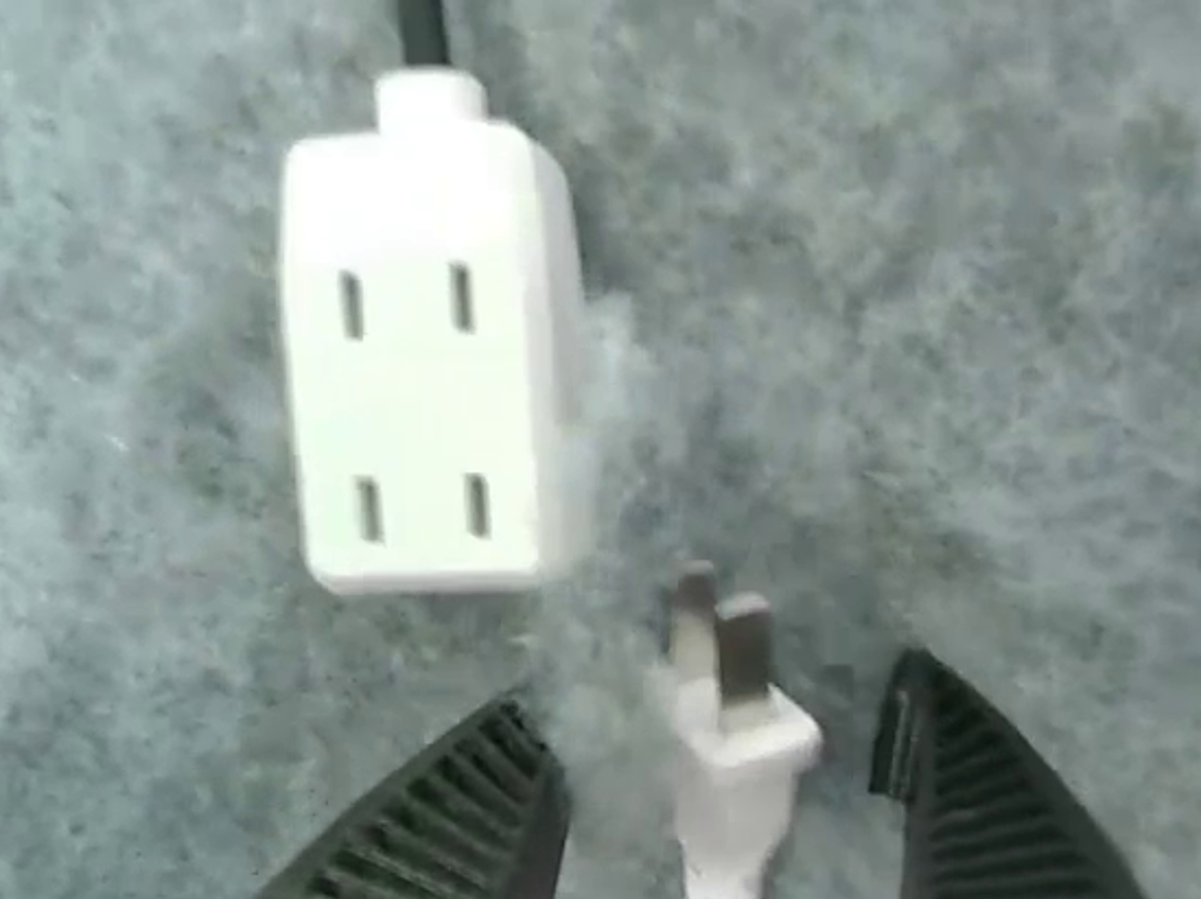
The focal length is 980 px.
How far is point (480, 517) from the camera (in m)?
0.106
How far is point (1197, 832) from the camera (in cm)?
11.9
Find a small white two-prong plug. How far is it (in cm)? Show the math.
Pixel: (729, 771)
Endpoints: (673, 775), (814, 760)
Span in the image = √((814 − 673)² + (775 − 760)²) = 142 px
True span ≈ 1.7 cm
Depth = focal length × true span ÷ span in the image = 980 × 1.7 ÷ 142 = 11.7 cm
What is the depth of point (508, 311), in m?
0.102
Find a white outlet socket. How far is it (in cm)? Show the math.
Pixel: (429, 331)
Endpoints: (424, 70), (442, 592)
Span in the image = √((442 − 424)² + (592 − 70)²) = 522 px
True span ≈ 5.7 cm
Depth = focal length × true span ÷ span in the image = 980 × 5.7 ÷ 522 = 10.7 cm
